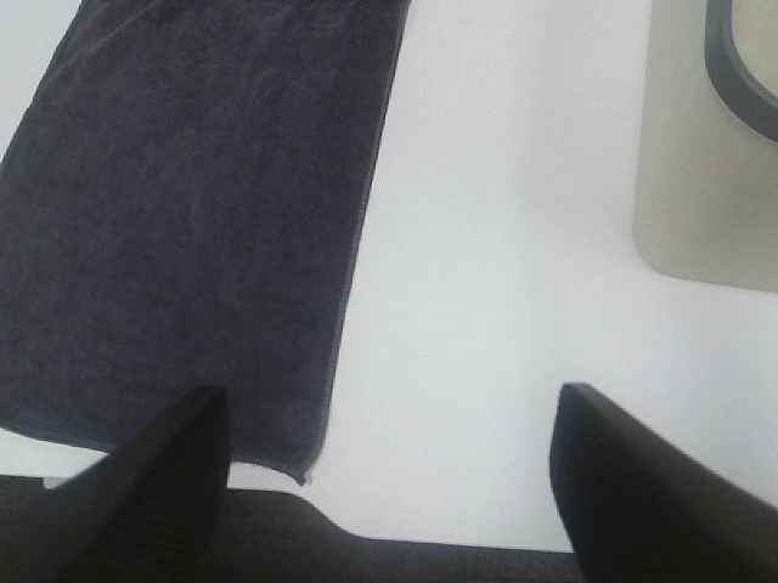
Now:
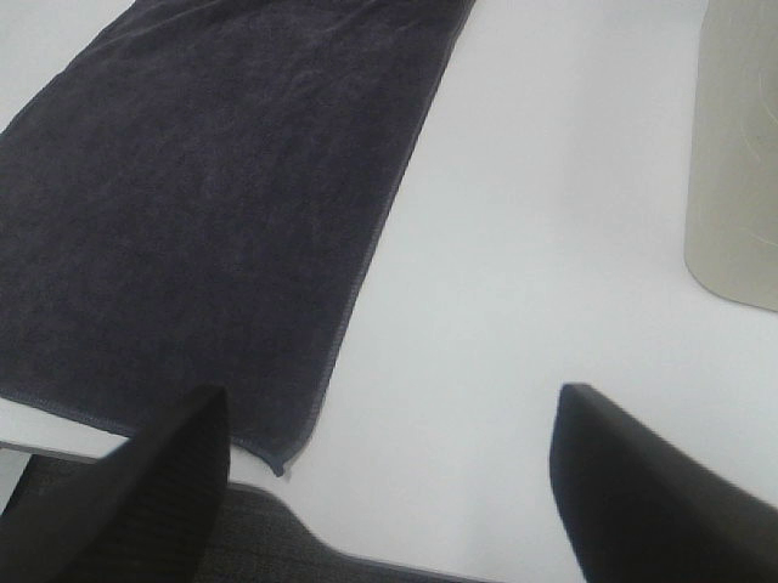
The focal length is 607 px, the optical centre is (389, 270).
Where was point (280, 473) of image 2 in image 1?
[302, 482]
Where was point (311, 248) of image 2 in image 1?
[298, 270]
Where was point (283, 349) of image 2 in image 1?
[289, 371]
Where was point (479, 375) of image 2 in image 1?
[457, 375]
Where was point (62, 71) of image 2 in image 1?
[30, 104]
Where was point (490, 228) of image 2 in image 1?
[457, 228]
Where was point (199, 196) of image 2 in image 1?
[189, 228]
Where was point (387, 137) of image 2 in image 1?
[352, 140]
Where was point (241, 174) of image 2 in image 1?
[222, 199]
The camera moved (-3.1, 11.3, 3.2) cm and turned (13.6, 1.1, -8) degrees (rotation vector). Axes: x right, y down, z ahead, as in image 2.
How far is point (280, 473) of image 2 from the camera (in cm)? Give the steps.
Same point in image 1: (302, 482)
Lens distortion: small
With the camera's turn undone = (302, 482) rotated by (-13.6, -1.1, 8) degrees = (236, 645)
Disparity in y = 645 - 473 = 172 px
Pixels from centre = 645 - 270 = 375 px
Depth = (focal length * move down - pixels from centre * move ahead) / disparity = (607 * 11.3 - 375 * 3.2) / 172 = (6859.1 - 1200) / 172 = 5659.1 / 172 = 32.9 cm
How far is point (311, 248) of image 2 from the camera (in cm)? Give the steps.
Same point in image 1: (298, 270)
Lens distortion: small
With the camera's turn undone = (298, 270) rotated by (-13.6, -1.1, 8) degrees = (274, 402)
Disparity in y = 402 - 248 = 154 px
Pixels from centre = 402 - 270 = 132 px
Depth = (focal length * move down - pixels from centre * move ahead) / disparity = (607 * 11.3 - 132 * 3.2) / 154 = (6859.1 - 422.4) / 154 = 6436.7 / 154 = 41.8 cm
